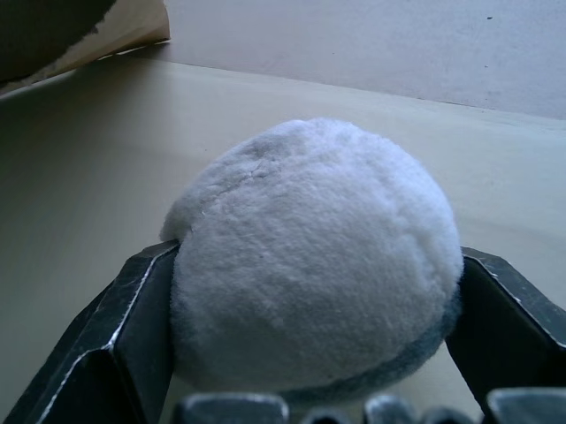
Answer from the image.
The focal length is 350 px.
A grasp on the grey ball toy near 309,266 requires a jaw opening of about 6 cm.
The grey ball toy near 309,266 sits 6 cm from the camera.
